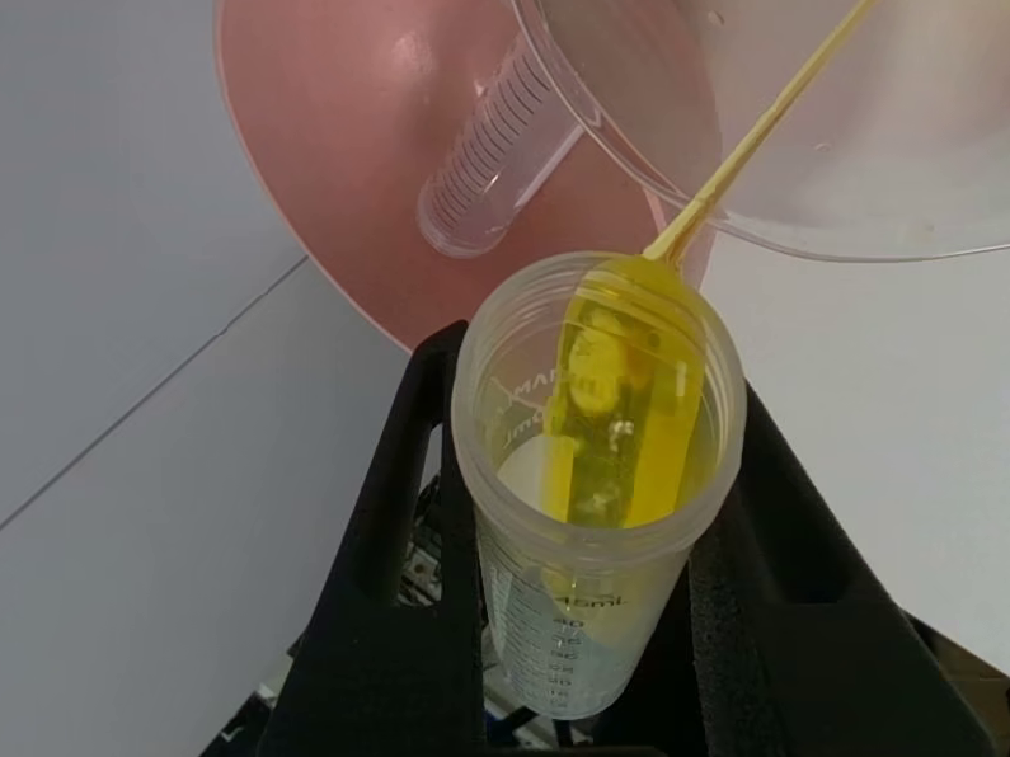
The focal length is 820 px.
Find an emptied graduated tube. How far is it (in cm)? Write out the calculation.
Pixel: (520, 133)
Edge pixels: (461, 131), (543, 182)
Apparent size = sqrt((543 - 461)**2 + (182 - 131)**2) = 97 px
Physical size ~ 2.7 cm
Distance from the camera = focal length * physical size / apparent size = 820 * 2.7 / 97 = 22.8 cm
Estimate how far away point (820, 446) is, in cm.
31.6
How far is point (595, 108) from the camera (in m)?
0.121
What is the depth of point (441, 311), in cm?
28.3
